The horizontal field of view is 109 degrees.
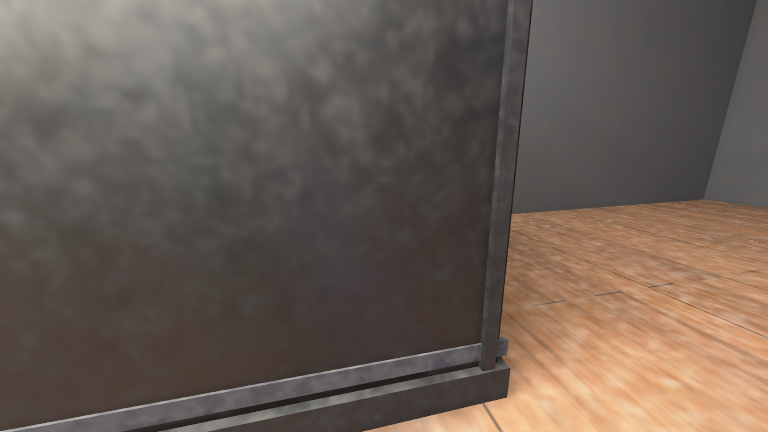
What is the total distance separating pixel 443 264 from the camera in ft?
1.725

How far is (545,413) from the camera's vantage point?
0.583m

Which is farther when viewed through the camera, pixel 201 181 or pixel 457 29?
pixel 457 29

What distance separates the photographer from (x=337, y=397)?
0.536 m

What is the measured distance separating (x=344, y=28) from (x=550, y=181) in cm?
236.9

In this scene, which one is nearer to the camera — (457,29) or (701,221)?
(457,29)

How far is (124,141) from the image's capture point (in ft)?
1.214

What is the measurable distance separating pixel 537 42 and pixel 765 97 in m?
2.135

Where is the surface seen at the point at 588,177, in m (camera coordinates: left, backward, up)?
(-1.748, -2.359, 0.329)

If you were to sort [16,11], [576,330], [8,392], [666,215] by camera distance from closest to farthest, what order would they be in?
[16,11], [8,392], [576,330], [666,215]

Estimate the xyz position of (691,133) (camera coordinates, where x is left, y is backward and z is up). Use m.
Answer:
(-2.786, -2.501, 0.747)

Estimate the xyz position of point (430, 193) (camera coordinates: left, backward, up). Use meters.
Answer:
(-0.082, -0.486, 0.040)

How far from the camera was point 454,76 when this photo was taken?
1.468 ft

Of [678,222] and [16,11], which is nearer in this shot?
[16,11]

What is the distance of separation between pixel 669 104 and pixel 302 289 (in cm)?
338.9

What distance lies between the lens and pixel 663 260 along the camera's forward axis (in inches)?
52.42

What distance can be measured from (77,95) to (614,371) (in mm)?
1152

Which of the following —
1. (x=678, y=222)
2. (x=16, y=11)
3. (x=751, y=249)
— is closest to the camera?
(x=16, y=11)

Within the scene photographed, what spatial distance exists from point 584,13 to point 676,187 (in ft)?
6.168

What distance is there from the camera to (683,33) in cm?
223.6

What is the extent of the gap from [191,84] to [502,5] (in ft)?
1.571

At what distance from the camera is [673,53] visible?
2.260 metres

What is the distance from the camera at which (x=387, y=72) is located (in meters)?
0.423
